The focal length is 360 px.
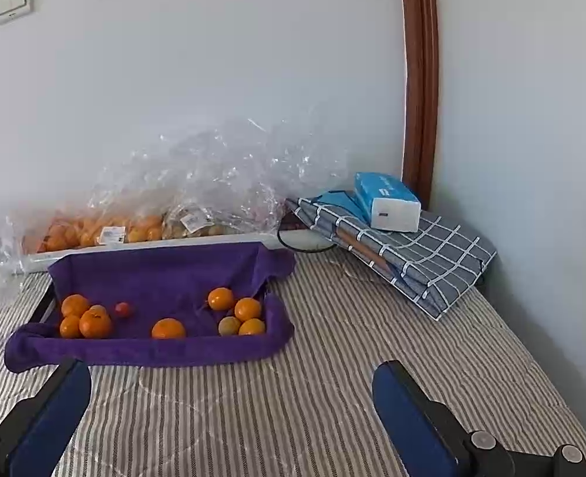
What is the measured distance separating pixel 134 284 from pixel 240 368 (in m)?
0.229

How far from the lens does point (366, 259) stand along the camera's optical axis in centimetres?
53.3

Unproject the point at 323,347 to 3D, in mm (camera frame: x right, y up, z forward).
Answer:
(39, -130, 425)

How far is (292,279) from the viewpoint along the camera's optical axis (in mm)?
545

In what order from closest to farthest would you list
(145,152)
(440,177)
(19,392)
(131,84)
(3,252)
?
(19,392)
(3,252)
(131,84)
(145,152)
(440,177)

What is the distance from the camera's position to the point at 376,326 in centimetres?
45.7

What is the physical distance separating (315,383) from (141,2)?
0.677m

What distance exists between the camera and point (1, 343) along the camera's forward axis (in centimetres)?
38.1

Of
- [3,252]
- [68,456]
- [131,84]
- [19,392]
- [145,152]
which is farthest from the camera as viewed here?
[145,152]

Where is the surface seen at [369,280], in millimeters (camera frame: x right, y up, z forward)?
(118, -63, 544)

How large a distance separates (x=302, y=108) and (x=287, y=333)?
461 mm

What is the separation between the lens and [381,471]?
0.926ft

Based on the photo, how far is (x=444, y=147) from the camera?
710 mm

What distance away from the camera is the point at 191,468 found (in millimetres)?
276

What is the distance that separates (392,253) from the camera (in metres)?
0.500

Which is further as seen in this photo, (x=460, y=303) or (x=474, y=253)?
(x=474, y=253)

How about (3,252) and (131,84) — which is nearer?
(3,252)

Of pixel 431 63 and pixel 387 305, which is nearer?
pixel 387 305

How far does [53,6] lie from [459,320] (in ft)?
2.844

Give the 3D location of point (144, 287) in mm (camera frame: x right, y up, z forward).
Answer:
(-218, -72, 501)

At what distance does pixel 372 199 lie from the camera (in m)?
0.587

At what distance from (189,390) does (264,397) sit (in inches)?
3.28

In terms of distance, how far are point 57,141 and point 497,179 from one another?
0.828 meters
